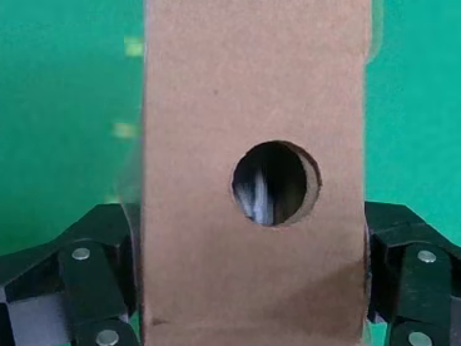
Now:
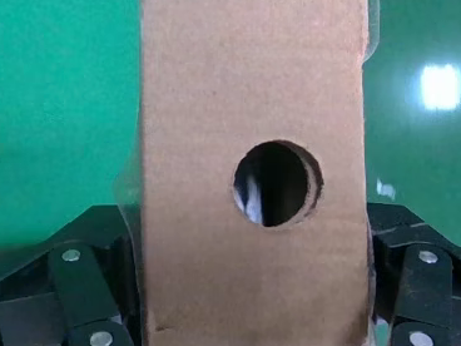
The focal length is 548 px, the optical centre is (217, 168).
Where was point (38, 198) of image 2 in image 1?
out of view
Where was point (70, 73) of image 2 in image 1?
hidden
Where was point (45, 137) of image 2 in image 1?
hidden
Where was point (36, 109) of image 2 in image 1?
hidden
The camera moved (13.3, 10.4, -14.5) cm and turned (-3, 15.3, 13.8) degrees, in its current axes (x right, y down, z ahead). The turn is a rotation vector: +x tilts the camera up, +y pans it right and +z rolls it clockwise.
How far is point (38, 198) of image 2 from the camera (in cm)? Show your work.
Match in image 1: out of view, so can't triangulate
Depth ≈ 55.5 cm
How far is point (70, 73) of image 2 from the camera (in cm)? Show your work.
Match in image 1: hidden, so can't triangulate
Depth ≈ 56.9 cm
